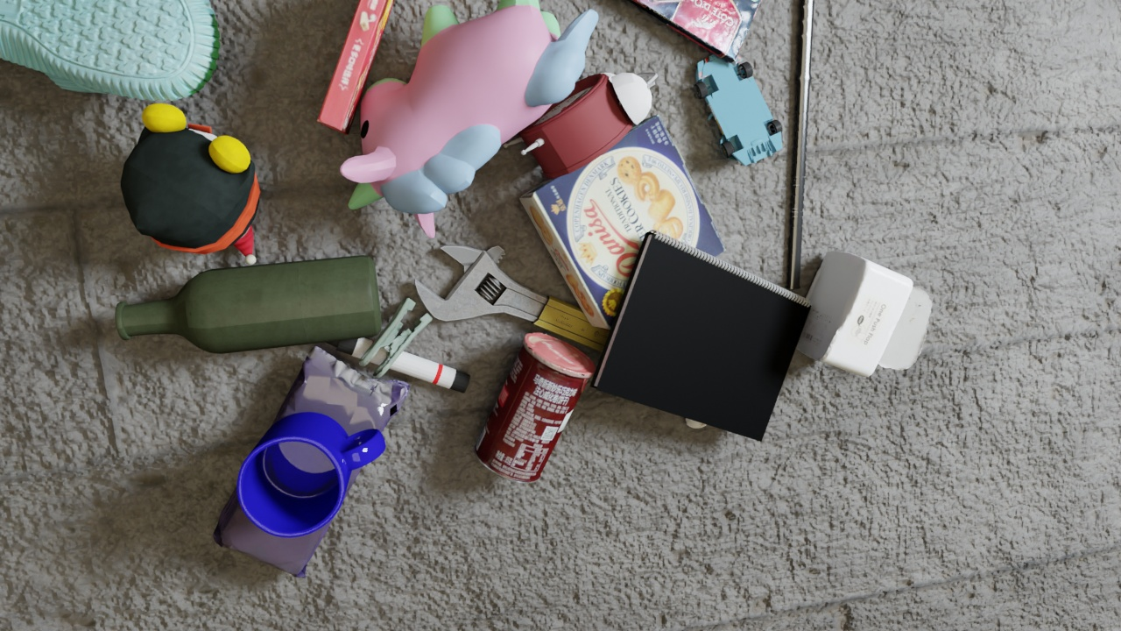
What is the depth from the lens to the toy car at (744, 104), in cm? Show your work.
Edges: (711, 56), (758, 161)
Real size across the line of sight: about 10.9 cm
Size in pixels = sqrt((758 - 711)^2 + (161 - 56)^2) = 115 px
Focal length: about 800 px
Depth = focal length * real size / size in pixels = 800 * 10.9 / 115 = 75.8 cm
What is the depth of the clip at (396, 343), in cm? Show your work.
Edges: (415, 303), (360, 366)
Real size across the line of sight: about 7.5 cm
Size in pixels = sqrt((415 - 360)^2 + (366 - 303)^2) = 84 px
Depth = focal length * real size / size in pixels = 800 * 7.5 / 84 = 71.4 cm
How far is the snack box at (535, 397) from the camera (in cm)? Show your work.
Edges: (565, 341), (503, 476)
Real size across the line of sight: about 13.6 cm
Size in pixels = sqrt((565 - 503)^2 + (476 - 341)^2) = 149 px
Depth = focal length * real size / size in pixels = 800 * 13.6 / 149 = 73.0 cm
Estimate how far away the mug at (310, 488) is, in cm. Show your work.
Edges: (338, 422), (258, 528)
Real size across the line of sight: about 10.7 cm
Size in pixels = sqrt((338 - 258)^2 + (528 - 422)^2) = 133 px
Depth = focal length * real size / size in pixels = 800 * 10.7 / 133 = 64.4 cm
